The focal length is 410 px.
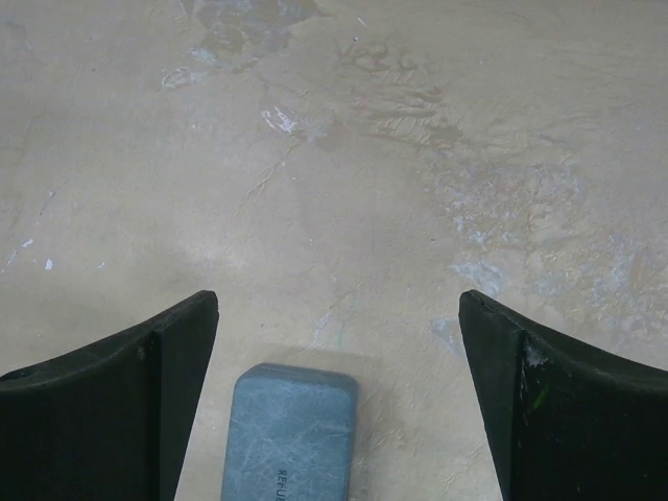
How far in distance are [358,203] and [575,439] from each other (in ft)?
0.638

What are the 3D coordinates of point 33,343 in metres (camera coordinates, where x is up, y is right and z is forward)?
(-0.058, -0.203, 0.268)

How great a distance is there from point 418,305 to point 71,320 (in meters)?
0.225

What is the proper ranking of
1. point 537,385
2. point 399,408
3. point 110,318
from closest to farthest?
point 537,385, point 399,408, point 110,318

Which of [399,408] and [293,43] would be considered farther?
[293,43]

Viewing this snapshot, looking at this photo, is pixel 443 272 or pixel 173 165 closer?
pixel 443 272

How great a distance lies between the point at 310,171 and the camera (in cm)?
26.1

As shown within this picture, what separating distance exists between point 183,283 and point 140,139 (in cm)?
10.2

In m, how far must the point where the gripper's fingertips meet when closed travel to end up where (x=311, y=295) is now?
0.106

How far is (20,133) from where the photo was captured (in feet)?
0.923

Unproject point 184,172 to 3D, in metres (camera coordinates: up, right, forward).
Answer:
(0.055, -0.103, 0.268)

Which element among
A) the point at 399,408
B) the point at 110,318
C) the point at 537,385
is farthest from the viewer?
the point at 110,318

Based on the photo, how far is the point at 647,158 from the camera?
0.796 feet

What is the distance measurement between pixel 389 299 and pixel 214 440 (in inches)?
5.49

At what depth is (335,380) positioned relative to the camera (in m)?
0.231

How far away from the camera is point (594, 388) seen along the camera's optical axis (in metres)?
0.071

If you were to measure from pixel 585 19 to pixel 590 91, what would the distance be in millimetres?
47

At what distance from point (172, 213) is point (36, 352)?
0.424 feet

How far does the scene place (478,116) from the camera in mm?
254

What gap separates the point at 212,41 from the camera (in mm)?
274

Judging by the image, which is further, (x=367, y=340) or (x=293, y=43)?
(x=293, y=43)

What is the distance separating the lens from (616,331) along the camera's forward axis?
23.6 cm

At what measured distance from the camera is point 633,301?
237 mm

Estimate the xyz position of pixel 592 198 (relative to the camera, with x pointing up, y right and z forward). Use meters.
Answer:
(0.034, 0.151, 0.244)

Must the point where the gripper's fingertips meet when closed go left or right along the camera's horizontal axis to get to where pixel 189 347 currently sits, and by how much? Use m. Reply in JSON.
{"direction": "left", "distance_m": 0.044}

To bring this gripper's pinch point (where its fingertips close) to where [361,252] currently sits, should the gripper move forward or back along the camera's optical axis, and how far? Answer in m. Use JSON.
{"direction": "forward", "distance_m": 0.104}

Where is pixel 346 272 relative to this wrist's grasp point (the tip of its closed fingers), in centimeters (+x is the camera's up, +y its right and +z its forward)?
(0.5, 0.4, 10.4)
